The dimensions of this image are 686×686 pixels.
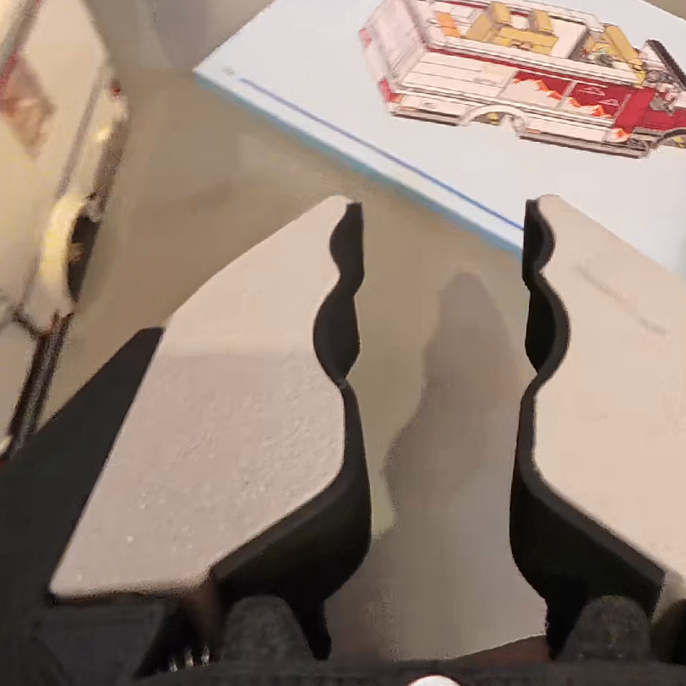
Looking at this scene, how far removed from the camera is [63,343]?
19.5cm

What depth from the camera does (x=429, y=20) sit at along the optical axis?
23.0 centimetres

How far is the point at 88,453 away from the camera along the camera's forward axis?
0.083 m

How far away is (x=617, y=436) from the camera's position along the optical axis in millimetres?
76

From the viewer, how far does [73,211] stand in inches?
7.22

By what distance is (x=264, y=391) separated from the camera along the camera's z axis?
0.088 m

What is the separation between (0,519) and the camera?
7.8 cm
